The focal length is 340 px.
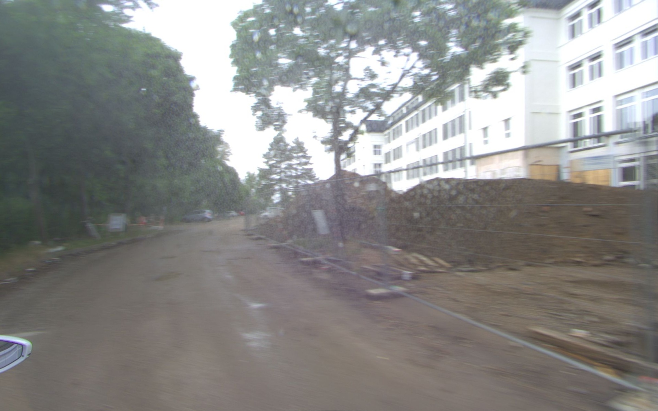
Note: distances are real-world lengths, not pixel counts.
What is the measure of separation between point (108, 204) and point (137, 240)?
12575 mm

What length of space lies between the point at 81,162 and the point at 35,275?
29.1 ft

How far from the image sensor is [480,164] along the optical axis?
34.1 meters

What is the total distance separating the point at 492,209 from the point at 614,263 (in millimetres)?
3188

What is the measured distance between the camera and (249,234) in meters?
17.5

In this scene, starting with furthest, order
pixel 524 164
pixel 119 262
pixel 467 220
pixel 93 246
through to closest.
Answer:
pixel 524 164
pixel 93 246
pixel 467 220
pixel 119 262

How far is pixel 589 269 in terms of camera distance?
7296 millimetres

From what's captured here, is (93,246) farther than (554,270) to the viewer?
Yes

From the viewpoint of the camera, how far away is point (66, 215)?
15717mm

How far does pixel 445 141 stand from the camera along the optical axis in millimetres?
47101

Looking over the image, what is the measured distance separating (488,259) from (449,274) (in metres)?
2.01

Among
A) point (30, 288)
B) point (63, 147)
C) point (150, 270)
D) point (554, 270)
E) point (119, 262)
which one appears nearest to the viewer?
point (30, 288)

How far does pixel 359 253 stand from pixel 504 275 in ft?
11.2

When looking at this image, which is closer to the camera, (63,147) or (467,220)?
(467,220)

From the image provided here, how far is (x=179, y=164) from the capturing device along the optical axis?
20925mm

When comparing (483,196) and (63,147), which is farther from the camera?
(63,147)

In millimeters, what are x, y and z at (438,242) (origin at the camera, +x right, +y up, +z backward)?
(3222, -862, -9915)

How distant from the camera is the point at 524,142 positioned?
27.8 metres

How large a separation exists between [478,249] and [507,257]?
0.77 m

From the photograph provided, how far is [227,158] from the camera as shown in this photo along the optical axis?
7974 centimetres

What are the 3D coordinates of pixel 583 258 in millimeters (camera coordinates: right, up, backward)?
(5911, -1050, -7836)

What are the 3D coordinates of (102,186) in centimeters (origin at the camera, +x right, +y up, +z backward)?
(-1710, 182, -2537)

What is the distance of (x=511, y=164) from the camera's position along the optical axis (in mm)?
29779
